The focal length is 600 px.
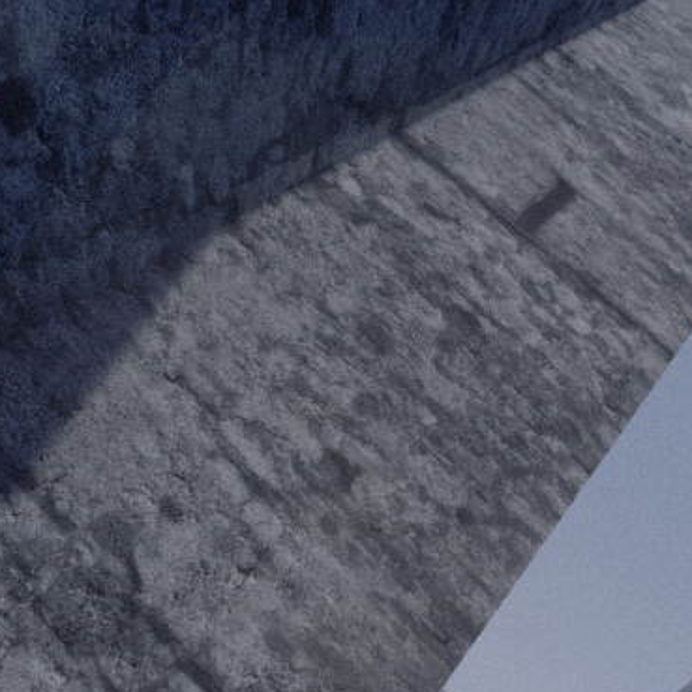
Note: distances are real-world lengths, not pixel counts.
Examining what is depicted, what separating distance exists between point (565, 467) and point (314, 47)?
8.43 feet

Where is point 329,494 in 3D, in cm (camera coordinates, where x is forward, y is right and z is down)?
(283, -7, 72)

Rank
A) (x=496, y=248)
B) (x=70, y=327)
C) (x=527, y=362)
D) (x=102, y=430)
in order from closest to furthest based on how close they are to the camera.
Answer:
(x=102, y=430)
(x=70, y=327)
(x=527, y=362)
(x=496, y=248)

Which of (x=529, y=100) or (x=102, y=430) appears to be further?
(x=529, y=100)

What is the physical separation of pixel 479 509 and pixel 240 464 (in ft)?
3.93

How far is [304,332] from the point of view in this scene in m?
3.34

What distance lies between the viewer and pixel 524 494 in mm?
3027

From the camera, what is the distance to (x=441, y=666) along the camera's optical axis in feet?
8.09

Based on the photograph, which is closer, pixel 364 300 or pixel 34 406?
pixel 34 406

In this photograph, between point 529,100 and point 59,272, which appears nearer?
point 59,272

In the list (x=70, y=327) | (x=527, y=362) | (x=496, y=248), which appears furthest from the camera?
(x=496, y=248)

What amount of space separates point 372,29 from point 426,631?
3.16m

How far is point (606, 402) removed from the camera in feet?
11.5

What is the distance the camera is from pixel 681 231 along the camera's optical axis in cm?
463

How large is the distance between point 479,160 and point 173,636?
12.3 ft

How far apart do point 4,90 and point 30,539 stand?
165 centimetres

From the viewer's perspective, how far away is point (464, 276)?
384cm

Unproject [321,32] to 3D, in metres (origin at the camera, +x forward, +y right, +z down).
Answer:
(3.22, -0.10, -1.55)

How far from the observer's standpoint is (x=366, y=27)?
3456 mm

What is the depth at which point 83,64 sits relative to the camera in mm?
2380

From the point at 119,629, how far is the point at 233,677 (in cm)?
48

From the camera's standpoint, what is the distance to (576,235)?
4.32 m

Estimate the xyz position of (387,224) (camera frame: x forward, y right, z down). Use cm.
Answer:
(396, 29, -76)
